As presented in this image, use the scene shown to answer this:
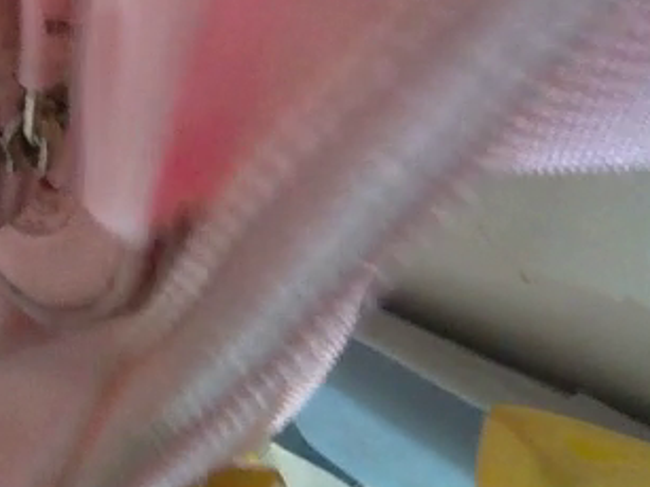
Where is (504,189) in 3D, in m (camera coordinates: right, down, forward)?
(0.043, -0.013, 0.208)

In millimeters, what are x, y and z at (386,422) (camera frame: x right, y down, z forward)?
(17, 52, 256)

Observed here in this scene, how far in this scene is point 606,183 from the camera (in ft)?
0.604

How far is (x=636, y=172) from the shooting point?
0.176 m

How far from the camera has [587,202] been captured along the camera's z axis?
0.628 ft

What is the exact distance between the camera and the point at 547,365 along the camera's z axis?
0.800 ft

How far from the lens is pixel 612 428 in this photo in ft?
0.709

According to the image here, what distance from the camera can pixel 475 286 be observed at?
0.246m

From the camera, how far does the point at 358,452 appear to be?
0.947 feet

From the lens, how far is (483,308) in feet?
0.819

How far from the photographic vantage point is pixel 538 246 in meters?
0.213
